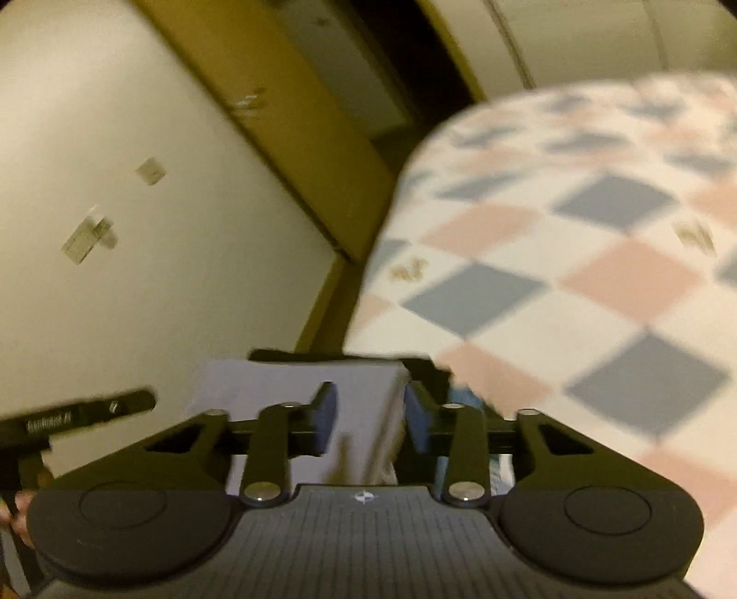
pixel x=447, y=413 observed depth:
3.7 inches
distance camera to pixel x=459, y=438:
3.0 inches
estimated 3D distance, pixel x=618, y=248 to pixel x=447, y=413:
17.2 inches
range offset pixel x=218, y=326 behind pixel x=618, y=248:
33.2 inches
